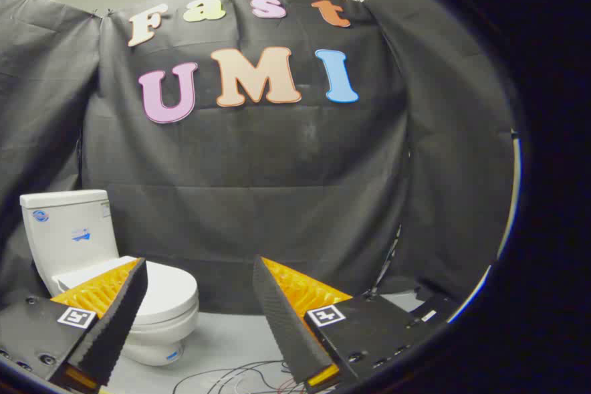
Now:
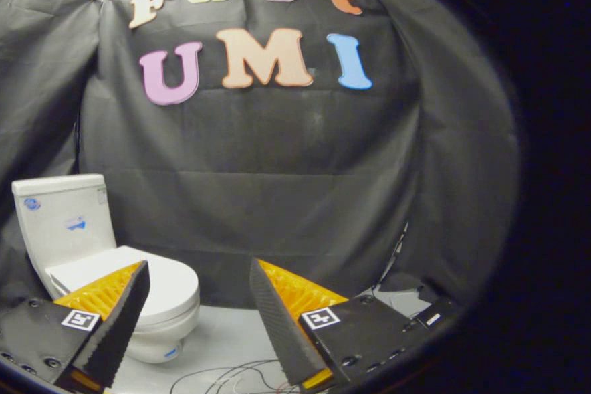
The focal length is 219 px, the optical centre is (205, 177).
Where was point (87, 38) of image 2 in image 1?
[88, 56]
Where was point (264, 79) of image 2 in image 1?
[255, 97]
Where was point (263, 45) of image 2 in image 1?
[254, 65]
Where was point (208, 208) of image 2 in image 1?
[206, 220]
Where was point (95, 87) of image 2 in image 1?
[96, 106]
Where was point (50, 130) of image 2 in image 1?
[54, 146]
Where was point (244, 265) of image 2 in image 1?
[243, 272]
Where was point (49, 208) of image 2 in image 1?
[55, 220]
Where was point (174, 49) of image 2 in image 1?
[171, 69]
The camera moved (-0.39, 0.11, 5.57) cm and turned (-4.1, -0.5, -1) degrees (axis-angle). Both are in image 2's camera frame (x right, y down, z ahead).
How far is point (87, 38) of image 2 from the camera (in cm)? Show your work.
Same point in image 1: (88, 56)
Lens distortion: too large to triangulate
Depth by eye ≈ 78.8 cm
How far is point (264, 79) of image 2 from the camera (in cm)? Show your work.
Same point in image 1: (255, 97)
Lens distortion: too large to triangulate
Depth by eye ≈ 70.9 cm
